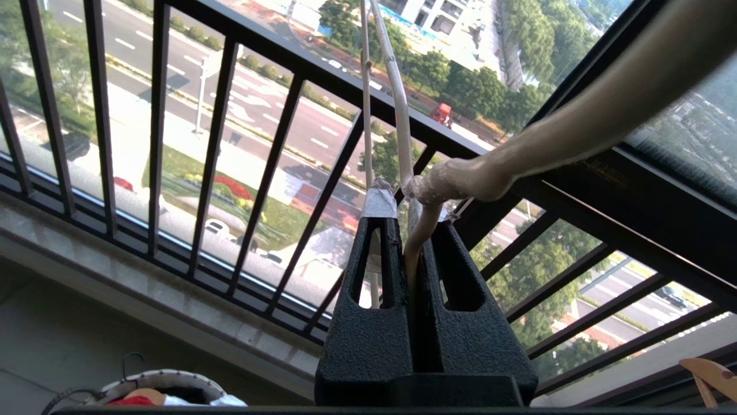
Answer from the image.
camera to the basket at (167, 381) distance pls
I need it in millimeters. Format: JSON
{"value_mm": 895}
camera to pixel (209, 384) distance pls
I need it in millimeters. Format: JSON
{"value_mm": 933}
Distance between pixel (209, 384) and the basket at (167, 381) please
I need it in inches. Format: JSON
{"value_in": 3.8}
